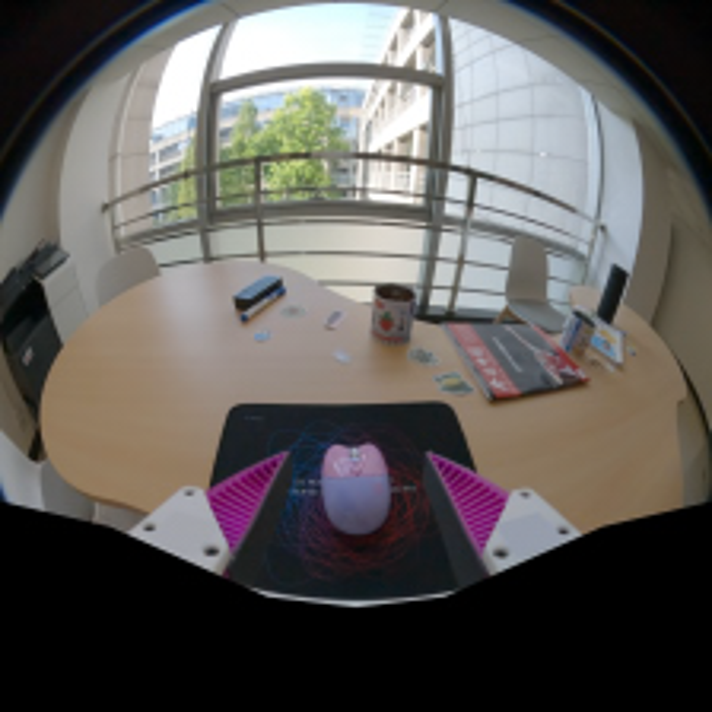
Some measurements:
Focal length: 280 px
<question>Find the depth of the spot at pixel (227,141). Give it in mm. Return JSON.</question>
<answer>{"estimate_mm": 1225}</answer>
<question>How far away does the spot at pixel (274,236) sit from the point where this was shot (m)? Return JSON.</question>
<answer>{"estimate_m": 1.596}</answer>
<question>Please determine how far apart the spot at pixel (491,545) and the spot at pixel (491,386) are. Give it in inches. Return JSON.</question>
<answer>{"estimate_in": 14.3}</answer>
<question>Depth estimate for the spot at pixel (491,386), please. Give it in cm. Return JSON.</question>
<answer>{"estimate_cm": 39.0}</answer>
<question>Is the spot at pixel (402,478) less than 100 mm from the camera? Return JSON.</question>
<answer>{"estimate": false}</answer>
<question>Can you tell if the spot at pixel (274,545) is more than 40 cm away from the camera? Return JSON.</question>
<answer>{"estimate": false}</answer>
